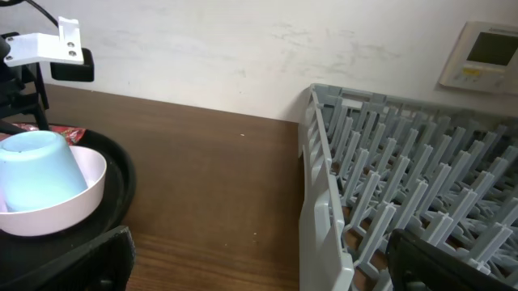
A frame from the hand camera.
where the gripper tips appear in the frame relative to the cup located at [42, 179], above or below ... below
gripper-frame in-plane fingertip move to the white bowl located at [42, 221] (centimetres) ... left by 21.7, then down by 10.9
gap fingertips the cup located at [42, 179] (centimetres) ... 26.9
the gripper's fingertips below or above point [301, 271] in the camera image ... above
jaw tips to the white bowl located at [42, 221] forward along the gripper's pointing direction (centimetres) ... 13.2
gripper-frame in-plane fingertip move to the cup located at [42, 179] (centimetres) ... left by 21.4, then down by 6.8
